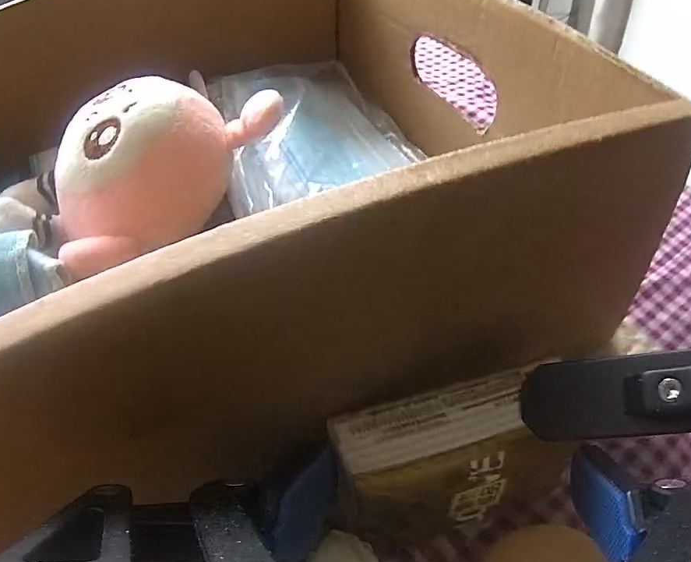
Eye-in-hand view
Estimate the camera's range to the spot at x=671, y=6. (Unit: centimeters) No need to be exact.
Roughly 78 cm from the viewpoint.
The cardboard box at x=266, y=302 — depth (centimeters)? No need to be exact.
Close to 11 cm.
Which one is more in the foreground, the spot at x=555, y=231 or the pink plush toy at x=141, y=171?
Going with the spot at x=555, y=231.
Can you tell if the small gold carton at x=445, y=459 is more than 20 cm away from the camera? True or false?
False
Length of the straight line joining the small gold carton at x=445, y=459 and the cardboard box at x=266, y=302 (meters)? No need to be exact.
~0.06 m
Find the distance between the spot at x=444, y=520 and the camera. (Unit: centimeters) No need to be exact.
That's 16 cm.
